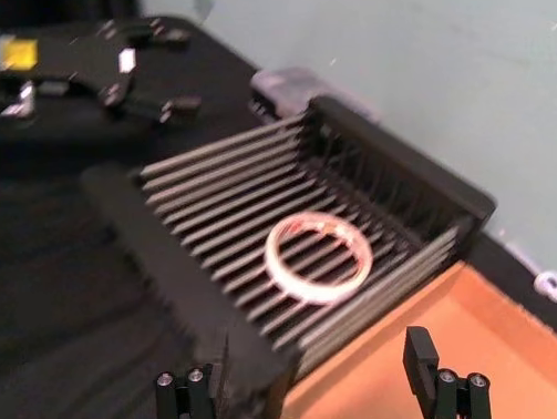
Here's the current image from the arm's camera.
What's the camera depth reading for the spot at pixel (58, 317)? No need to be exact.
34 centimeters
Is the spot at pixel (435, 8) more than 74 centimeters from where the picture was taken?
Nope
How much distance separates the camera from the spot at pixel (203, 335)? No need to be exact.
24 centimeters
